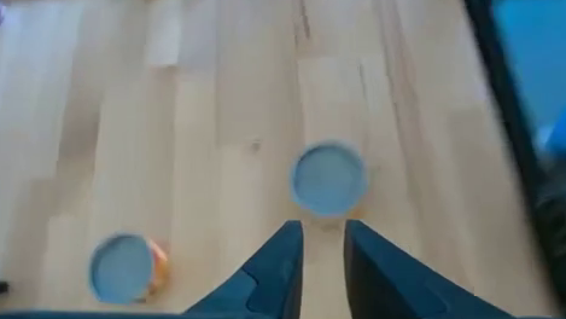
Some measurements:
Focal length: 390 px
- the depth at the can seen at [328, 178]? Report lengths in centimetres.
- 32.9 cm
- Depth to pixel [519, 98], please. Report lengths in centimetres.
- 38.7 cm
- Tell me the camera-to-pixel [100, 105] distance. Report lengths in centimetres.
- 46.3 cm
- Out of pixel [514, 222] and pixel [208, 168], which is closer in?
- pixel [514, 222]
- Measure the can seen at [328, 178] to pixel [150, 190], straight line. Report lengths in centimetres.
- 19.7 cm
